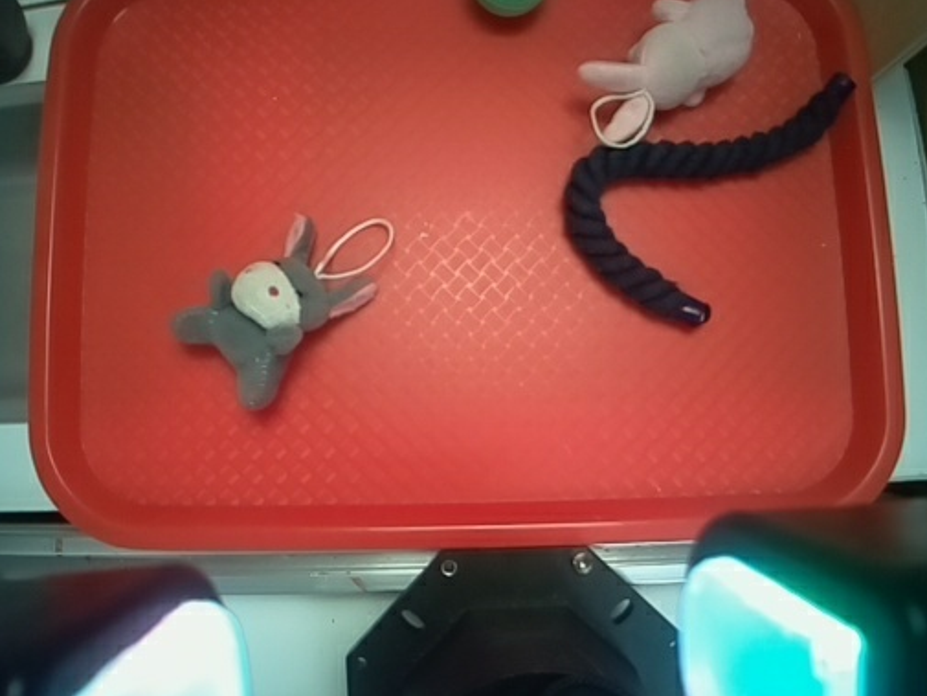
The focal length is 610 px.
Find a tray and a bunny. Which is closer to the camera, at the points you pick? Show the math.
Tray: pixel (239, 87), depth ≈ 29.7 cm
Bunny: pixel (702, 44), depth ≈ 26.5 cm
Comparison: 26.5 < 29.7
Closer: bunny
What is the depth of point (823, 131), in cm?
28.2
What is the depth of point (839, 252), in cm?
29.2
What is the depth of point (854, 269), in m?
0.287
